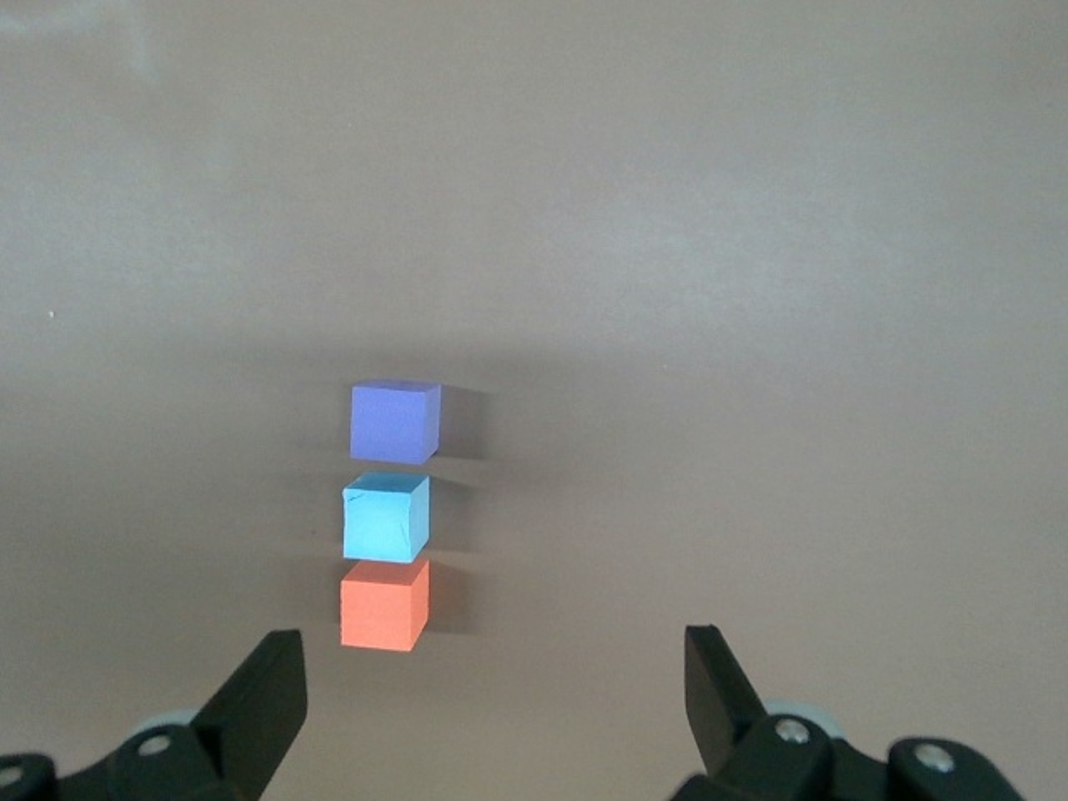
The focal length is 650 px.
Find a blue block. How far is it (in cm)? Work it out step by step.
Pixel: (387, 516)
Endpoints: (342, 518), (429, 518)
Size in the image = 429 − 342 = 87 px
Real size ≈ 7.6 cm
Distance from the camera = focal length × real size / size in the image = 650 × 7.6 / 87 = 56.8 cm
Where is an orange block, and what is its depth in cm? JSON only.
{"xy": [382, 603], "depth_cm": 54.5}
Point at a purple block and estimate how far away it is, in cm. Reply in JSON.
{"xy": [397, 418], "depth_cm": 51.5}
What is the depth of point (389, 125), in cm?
53.8
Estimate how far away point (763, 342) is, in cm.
53.7
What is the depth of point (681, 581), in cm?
57.8
